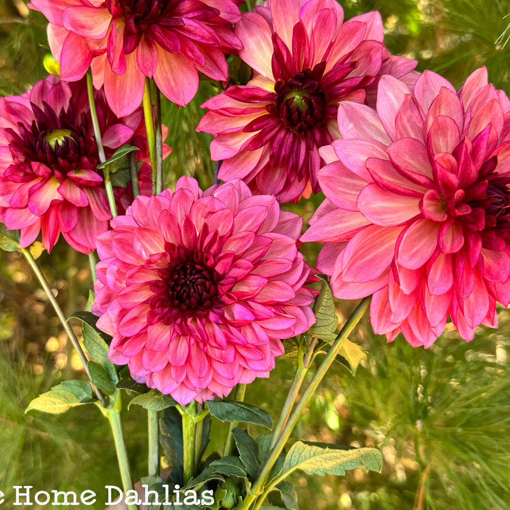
the dark crimson flower center at (55, 140)/the pink petal at (386, 207) closer to camera: the pink petal
the dahlia leaf at (331, 459) camera range: 346 millimetres
further back: the point at (432, 219) or the point at (129, 170): the point at (129, 170)
closer one (the point at (384, 188), the green flower stem at (62, 318)): the point at (384, 188)
